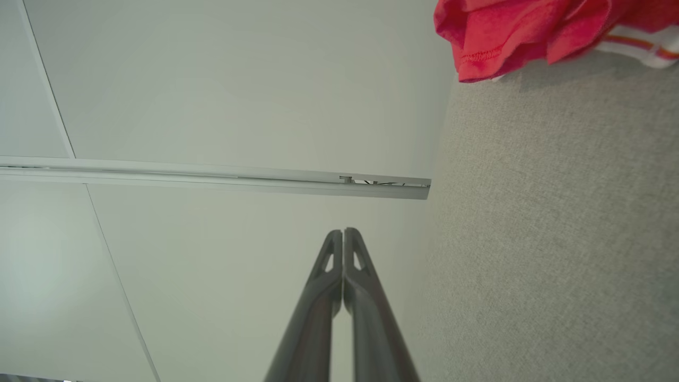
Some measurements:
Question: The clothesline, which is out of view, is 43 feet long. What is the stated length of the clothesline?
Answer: The clothesline is stated to be 43 feet long.

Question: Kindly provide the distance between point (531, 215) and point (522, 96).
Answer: 9 cm.

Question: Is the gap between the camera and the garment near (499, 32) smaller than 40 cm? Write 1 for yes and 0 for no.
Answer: 1

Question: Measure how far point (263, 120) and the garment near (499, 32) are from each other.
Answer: 60 cm.

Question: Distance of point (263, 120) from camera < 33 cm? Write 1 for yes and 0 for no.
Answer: 0

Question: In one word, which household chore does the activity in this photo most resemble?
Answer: Laundry

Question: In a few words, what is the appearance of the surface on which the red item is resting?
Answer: Grey, textured, fabric-like surface

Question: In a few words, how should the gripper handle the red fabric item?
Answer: Pinch a loose fold gently

